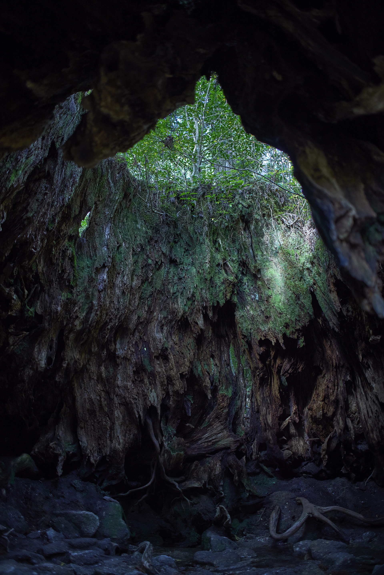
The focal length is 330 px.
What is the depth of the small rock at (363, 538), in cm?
452.3
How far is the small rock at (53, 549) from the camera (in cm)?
390.8
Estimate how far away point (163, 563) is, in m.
4.273
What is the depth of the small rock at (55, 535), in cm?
423.4
